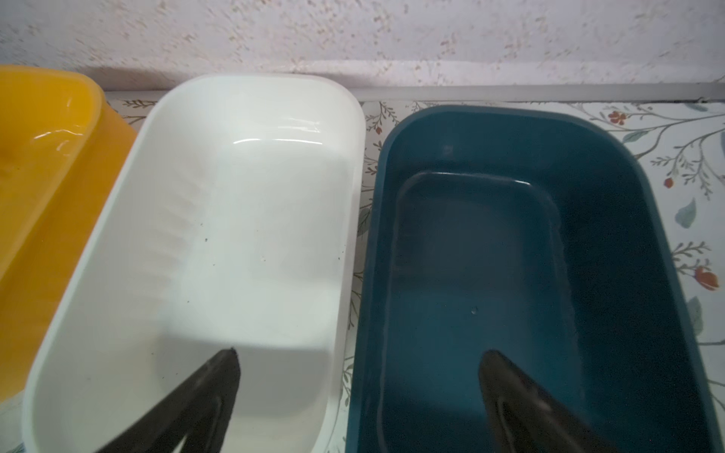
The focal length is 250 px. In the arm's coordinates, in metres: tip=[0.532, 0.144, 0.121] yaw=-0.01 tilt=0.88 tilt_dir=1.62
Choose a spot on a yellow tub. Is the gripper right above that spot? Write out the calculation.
Yellow tub: at (66, 140)
Where the gripper would land: (365, 360)
Offset right in the image ≈ -0.317 m
Offset up in the image ≈ 0.186 m
Image right, in the arm's axes = (cos(yaw), sin(yaw)) = (cos(-0.01), sin(-0.01)) = (1.000, -0.010)
Image up, in the arm's axes = (-sin(yaw), cos(yaw)) = (0.010, 1.000)
Move = offset right × image right + offset up × image up = -0.317 × (1.000, -0.010) + 0.186 × (0.010, 1.000) = (-0.315, 0.189) m
Target = tip + move = (0.532, 0.144) + (-0.315, 0.189) = (0.217, 0.333) m
Length of the move = √((-0.315)² + 0.189²) = 0.367 m
Lined up (within 0.02 m)? 0.367 ≥ 0.02, so no
